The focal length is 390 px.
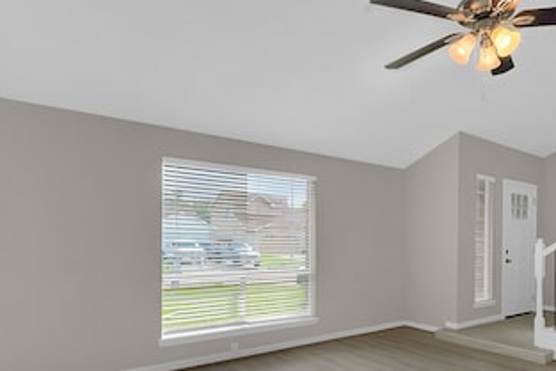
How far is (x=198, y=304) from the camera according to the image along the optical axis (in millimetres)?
4157

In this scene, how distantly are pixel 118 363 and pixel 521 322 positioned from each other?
5100 mm

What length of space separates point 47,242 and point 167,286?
1063 millimetres

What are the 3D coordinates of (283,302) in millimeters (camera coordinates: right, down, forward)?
(120, 1471, 4657)

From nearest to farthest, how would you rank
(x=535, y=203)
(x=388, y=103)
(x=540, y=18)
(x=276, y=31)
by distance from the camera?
(x=540, y=18) < (x=276, y=31) < (x=388, y=103) < (x=535, y=203)

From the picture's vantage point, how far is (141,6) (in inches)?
116

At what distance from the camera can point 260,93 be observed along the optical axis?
12.7ft

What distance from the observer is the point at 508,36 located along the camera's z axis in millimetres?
1939

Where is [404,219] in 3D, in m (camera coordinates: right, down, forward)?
(1.97, 0.55, 5.66)

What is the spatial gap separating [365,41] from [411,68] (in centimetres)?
72

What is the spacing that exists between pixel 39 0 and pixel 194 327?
9.71ft

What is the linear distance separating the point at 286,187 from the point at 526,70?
2.94 meters

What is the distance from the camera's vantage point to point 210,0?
294 cm

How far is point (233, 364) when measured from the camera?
157 inches

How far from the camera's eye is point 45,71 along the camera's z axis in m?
3.46

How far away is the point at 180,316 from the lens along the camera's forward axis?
4062 millimetres

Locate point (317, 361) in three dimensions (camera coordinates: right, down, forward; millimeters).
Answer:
(457, 1922, 3963)

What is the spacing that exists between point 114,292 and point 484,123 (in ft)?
15.4

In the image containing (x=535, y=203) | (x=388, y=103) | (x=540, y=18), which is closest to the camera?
(x=540, y=18)

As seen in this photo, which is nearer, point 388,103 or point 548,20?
point 548,20

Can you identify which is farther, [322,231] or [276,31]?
[322,231]

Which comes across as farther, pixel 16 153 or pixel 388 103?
pixel 388 103

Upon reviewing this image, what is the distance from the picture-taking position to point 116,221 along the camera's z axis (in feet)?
12.7
